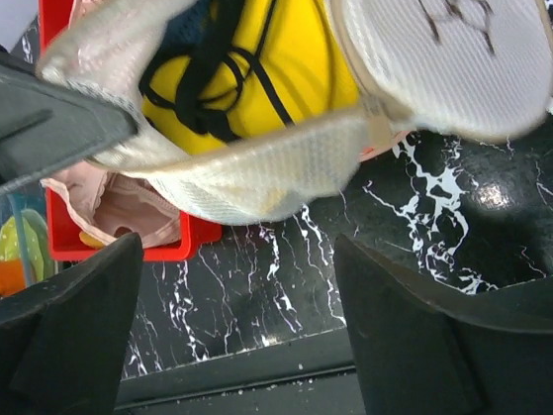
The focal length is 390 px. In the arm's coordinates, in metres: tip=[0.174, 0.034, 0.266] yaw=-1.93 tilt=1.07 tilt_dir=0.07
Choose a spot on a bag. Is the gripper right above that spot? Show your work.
Bag: pixel (444, 35)
Where the gripper would land: (409, 222)
Error right in the picture ≈ 0.063 m
Error up in the picture ≈ 0.091 m
Picture right, in the arm's axes = (cos(yaw), sin(yaw)) = (cos(-1.93), sin(-1.93)) = (-0.352, -0.936)
Picture up, in the arm's axes = (-sin(yaw), cos(yaw)) = (0.936, -0.352)
Move = error right × picture right + error up × picture up = 0.063 × (-0.352, -0.936) + 0.091 × (0.936, -0.352) = (0.063, -0.091) m
New position = tip + move = (0.174, 0.034) + (0.063, -0.091) = (0.237, -0.057) m
Length of the move = √(0.063² + (-0.091)²) = 0.111 m
Lined up (within 0.02 m)? 0.111 ≥ 0.02, so no
